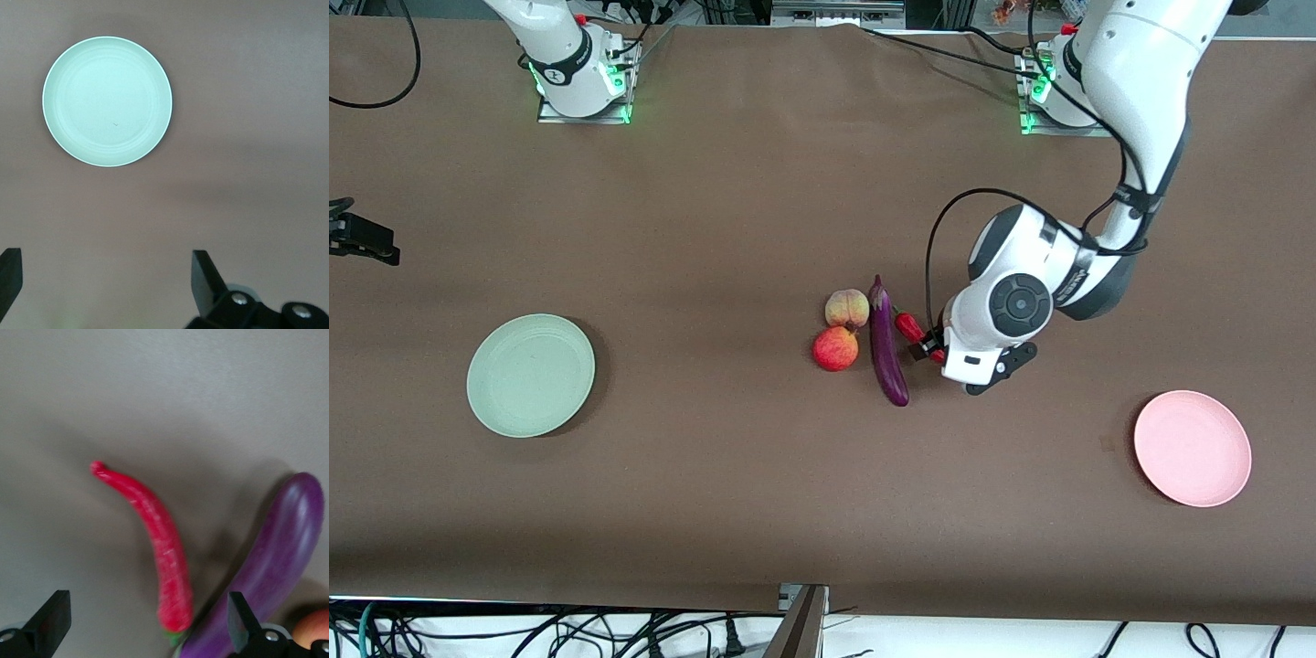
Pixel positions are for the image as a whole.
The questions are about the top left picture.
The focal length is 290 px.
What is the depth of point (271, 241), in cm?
58.5
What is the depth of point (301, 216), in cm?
57.3
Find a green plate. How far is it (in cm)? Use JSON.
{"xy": [107, 102], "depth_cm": 52.2}
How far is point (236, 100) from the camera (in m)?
0.53
